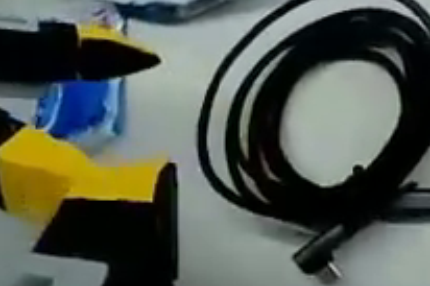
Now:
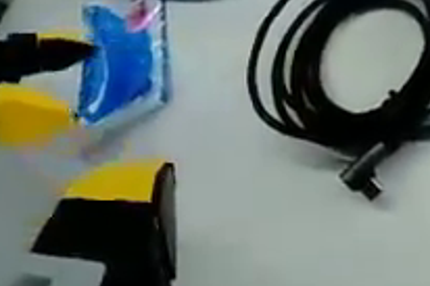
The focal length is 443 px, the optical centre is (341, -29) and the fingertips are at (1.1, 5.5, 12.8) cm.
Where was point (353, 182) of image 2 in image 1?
[308, 265]
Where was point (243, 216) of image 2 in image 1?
[191, 278]
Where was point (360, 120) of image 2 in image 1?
[322, 193]
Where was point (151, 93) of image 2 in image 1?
[103, 123]
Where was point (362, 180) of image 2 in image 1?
[317, 263]
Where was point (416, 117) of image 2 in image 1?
[385, 198]
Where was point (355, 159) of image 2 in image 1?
[314, 238]
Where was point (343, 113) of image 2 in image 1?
[304, 183]
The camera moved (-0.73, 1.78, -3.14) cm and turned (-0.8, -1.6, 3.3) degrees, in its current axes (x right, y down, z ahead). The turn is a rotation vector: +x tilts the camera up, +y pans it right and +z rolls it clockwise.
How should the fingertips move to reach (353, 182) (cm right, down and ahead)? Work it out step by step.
In image 1: (308, 265)
Lens distortion: too large to triangulate
Depth by eye ~ 16.5 cm
Right of the camera ~ 0.5 cm
Down from the camera ~ 8.6 cm
Offset = (right, down, depth) - fingertips = (0.5, 8.6, 16.5) - (1.1, 5.5, 12.8) = (-0.6, 3.1, 3.7) cm
Would closing now pinch that exact spot? no
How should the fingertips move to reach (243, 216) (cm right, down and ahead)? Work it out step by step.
In image 1: (191, 278)
Lens distortion: too large to triangulate
Depth by eye ~ 19.4 cm
Right of the camera ~ -4.9 cm
Down from the camera ~ 12.3 cm
Offset = (right, down, depth) - fingertips = (-4.9, 12.3, 19.4) - (1.1, 5.5, 12.8) = (-6.0, 6.8, 6.6) cm
Would closing now pinch that exact spot? no
